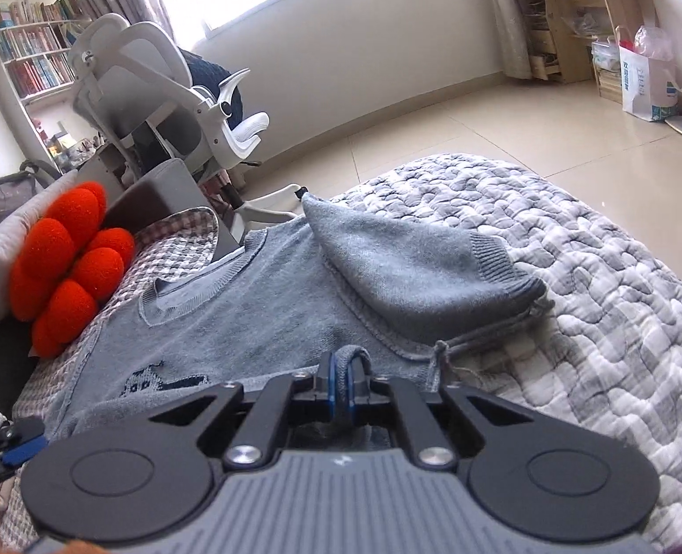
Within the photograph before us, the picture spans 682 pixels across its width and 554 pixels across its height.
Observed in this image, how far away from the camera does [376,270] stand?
0.19 meters

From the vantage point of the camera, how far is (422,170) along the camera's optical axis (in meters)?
0.33

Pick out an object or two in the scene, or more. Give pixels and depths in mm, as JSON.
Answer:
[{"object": "grey quilt", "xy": [557, 252], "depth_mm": 167}, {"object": "white office chair", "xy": [162, 94], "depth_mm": 796}]

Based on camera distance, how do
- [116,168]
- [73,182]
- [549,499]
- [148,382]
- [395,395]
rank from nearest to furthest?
1. [549,499]
2. [395,395]
3. [148,382]
4. [73,182]
5. [116,168]

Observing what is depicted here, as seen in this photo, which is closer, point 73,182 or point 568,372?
point 568,372

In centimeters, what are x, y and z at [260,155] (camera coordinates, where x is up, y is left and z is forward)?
(81.8, 53.7, 204.9)

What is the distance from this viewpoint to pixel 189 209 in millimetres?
741

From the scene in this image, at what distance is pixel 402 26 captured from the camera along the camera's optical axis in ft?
5.08

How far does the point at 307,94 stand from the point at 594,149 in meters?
1.63

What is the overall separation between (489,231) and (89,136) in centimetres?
195.8

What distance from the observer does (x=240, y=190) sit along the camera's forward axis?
201.6 centimetres

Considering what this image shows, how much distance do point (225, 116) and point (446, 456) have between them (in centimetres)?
104.2

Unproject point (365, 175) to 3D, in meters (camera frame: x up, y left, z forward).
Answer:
(0.452, -0.106, 1.406)

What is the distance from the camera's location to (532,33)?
4.411 ft

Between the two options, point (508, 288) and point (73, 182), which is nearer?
point (508, 288)

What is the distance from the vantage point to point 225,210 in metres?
1.29

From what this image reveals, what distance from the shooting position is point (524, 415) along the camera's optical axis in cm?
6.4

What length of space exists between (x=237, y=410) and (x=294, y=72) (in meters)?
2.11
